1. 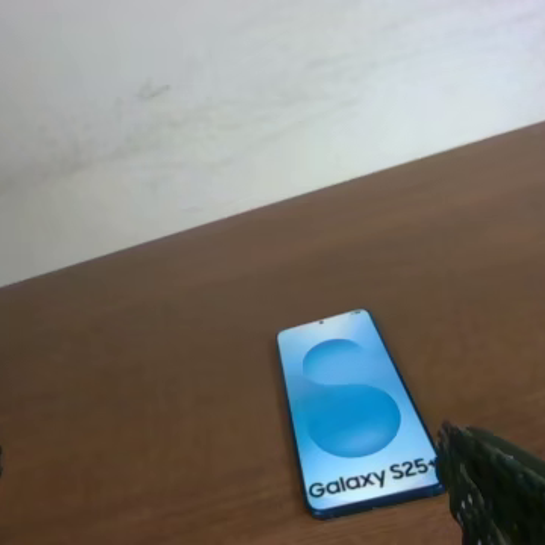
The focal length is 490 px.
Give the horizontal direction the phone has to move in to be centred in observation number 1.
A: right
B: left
B
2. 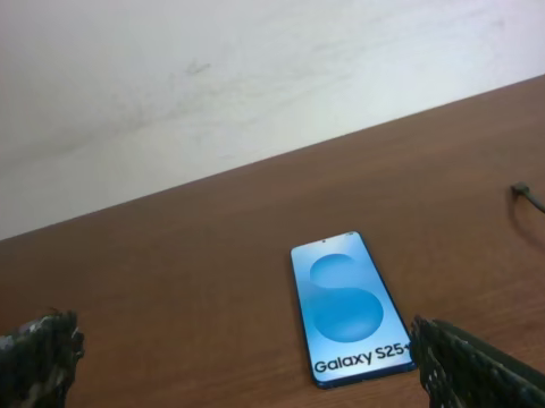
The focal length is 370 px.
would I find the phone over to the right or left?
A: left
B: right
B
